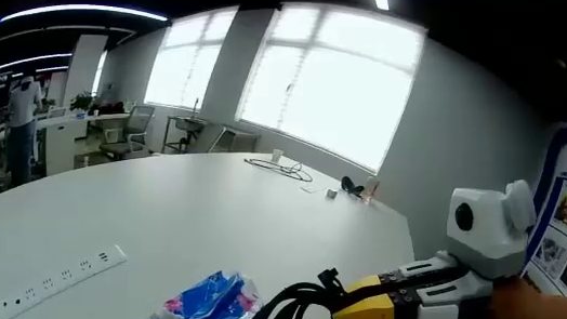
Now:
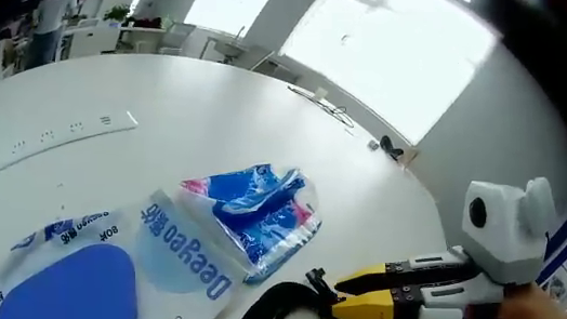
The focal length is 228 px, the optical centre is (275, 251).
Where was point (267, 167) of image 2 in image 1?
[219, 274]
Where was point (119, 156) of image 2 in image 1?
[122, 287]
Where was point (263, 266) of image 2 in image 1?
out of view
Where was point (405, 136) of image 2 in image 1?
[366, 167]
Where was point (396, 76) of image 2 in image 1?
[343, 111]
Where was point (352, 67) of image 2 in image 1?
[302, 115]
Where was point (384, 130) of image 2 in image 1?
[345, 168]
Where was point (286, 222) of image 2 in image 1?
[235, 312]
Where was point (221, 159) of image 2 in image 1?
[188, 274]
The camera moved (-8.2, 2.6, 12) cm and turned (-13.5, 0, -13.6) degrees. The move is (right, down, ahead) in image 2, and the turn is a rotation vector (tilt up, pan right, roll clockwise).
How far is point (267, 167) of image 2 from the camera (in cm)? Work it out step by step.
Same point in image 1: (219, 274)
Lens distortion: small
With the camera's turn undone = (219, 274) rotated by (13.5, 0, 13.6) degrees = (221, 206)
Disparity in x = 221 - 267 = -46 px
Pixels from centre = 221 - 275 = -54 px
Depth = (focal length * move right - pixels from centre * move ahead) / disparity = (228 * (-8.2) - (-54) * 12) / (-46) = (-1869.6 - (-648)) / (-46) = -1221.6 / (-46) = 26.6 cm
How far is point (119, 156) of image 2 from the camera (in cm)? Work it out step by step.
Same point in image 1: (122, 287)
Lens distortion: too large to triangulate
Depth by eye ≈ 17.8 cm
